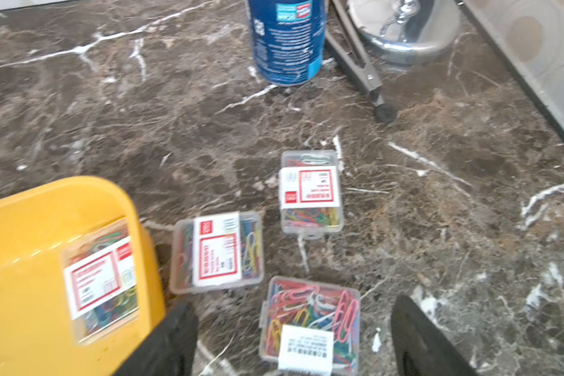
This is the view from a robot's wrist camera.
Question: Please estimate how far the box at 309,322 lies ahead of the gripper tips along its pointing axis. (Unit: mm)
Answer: 72 millimetres in the pointing direction.

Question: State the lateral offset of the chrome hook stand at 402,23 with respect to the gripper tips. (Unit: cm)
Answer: Approximately 13.0 centimetres to the right.

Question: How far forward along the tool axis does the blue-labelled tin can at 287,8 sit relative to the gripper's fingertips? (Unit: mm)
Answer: 217 millimetres forward.

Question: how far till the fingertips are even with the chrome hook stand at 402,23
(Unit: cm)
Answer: Approx. 32.6 centimetres.

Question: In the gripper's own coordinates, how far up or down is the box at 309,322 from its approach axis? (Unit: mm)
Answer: You'd move 108 millimetres down.

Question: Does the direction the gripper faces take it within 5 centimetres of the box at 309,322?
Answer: No.

